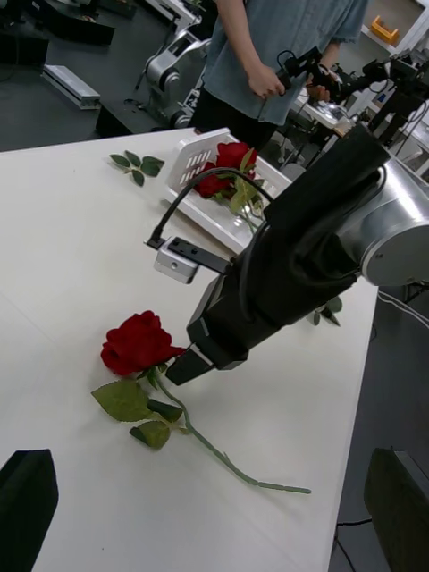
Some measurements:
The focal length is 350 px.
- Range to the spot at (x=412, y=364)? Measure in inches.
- Roughly 96.0 inches.
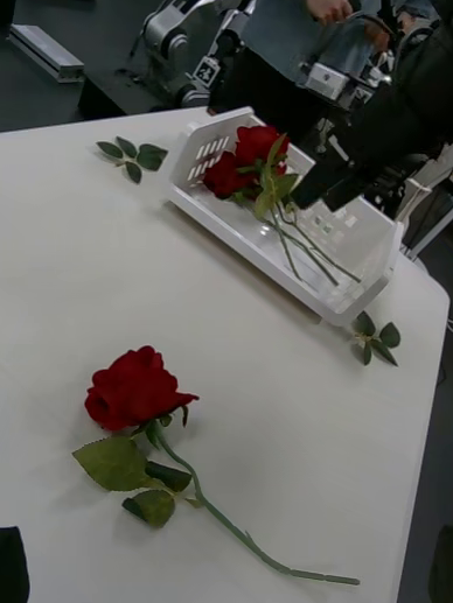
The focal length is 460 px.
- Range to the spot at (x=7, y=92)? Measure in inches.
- Roughly 84.5 inches.
